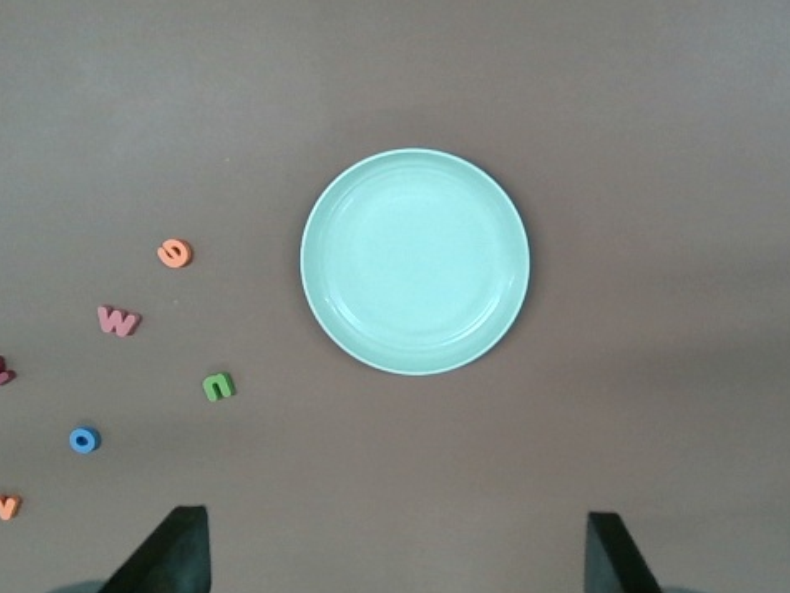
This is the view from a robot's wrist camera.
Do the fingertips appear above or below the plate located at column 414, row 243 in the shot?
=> below
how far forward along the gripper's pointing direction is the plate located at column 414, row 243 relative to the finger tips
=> 41.6 centimetres
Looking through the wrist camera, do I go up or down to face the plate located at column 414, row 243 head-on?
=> up
